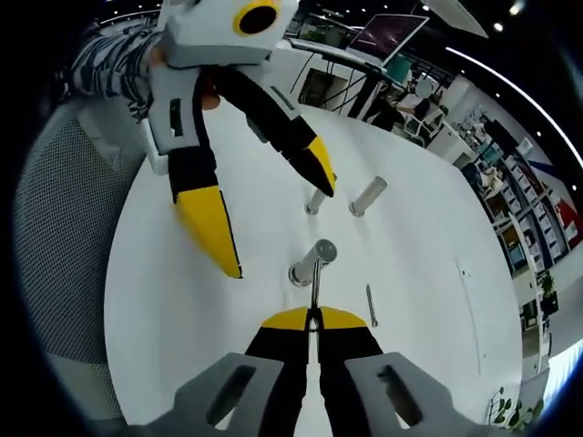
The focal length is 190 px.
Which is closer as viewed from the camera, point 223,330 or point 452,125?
point 223,330

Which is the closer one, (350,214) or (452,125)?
(350,214)

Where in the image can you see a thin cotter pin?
(315, 282)

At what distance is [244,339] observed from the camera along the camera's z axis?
0.482ft

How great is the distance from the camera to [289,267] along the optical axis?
7.92 inches

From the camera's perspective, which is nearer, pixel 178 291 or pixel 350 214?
pixel 178 291

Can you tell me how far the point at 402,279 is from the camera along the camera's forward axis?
242 mm

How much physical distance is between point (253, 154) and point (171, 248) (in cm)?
18.4

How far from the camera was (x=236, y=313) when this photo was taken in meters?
0.16

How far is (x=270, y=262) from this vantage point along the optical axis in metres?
0.20

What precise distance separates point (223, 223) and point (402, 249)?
0.27 metres

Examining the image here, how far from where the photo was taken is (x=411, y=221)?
0.32 m

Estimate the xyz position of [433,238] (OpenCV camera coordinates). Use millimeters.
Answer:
(259, 33, 321)

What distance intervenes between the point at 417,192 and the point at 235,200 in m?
0.39

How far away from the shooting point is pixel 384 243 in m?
0.27

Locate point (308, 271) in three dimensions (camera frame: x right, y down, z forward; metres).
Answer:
(0.005, 0.046, 0.177)

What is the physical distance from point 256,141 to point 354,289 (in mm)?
271

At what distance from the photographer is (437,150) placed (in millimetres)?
2511
